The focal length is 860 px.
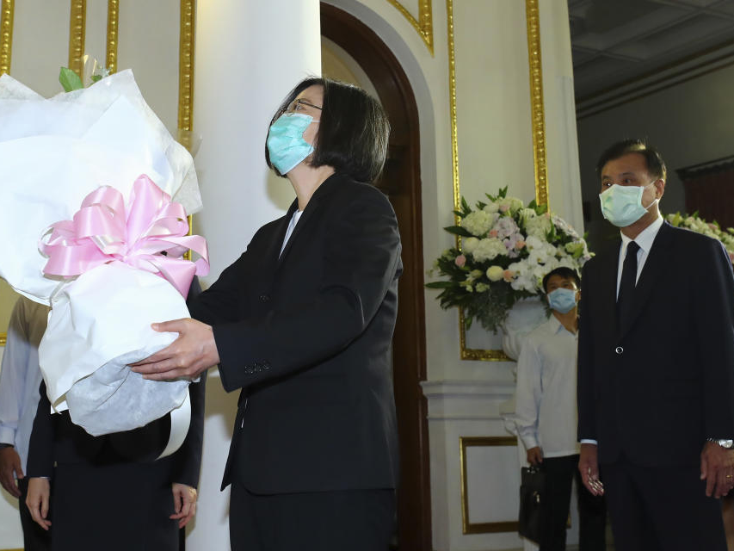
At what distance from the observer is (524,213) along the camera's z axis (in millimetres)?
5386

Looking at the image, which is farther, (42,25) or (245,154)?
(42,25)

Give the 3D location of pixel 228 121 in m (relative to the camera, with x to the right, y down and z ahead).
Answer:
(-0.49, -0.54, 3.00)

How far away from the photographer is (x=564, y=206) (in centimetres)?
608

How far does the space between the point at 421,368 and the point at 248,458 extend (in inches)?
160

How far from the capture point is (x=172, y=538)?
220 centimetres

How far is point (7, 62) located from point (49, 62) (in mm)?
215

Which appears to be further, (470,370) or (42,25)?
(470,370)

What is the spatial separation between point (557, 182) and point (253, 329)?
4965 millimetres

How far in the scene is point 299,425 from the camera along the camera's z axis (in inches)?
61.8

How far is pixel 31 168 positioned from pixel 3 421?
199 cm

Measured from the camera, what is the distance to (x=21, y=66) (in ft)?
14.6

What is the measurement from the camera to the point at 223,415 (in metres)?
2.83

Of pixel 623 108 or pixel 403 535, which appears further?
pixel 623 108

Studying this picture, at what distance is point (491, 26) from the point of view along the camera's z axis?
6178mm

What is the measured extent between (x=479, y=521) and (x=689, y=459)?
3.07 metres

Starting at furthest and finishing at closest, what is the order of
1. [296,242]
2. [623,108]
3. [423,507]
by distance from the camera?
1. [623,108]
2. [423,507]
3. [296,242]

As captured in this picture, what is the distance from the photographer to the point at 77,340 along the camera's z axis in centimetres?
129

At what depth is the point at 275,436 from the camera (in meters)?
1.57

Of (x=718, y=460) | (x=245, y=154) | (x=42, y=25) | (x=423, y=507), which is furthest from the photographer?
(x=423, y=507)

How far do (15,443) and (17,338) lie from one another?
0.38 meters

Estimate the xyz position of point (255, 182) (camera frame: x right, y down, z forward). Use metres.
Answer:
(-0.38, -0.32, 2.94)

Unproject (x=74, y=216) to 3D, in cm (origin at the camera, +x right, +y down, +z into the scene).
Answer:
(-47, -10, 138)
